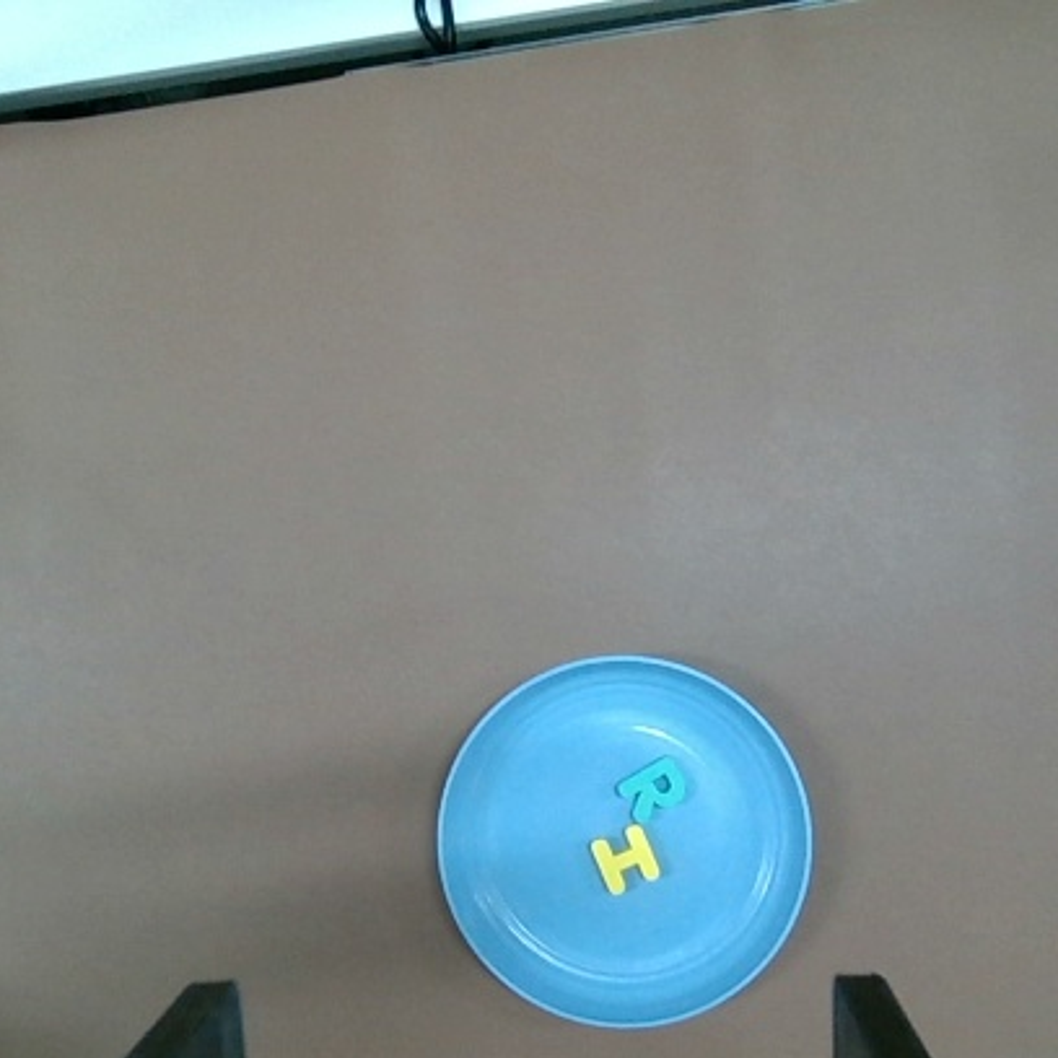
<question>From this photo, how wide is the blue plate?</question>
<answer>about 196 mm</answer>
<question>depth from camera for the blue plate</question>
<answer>about 542 mm</answer>
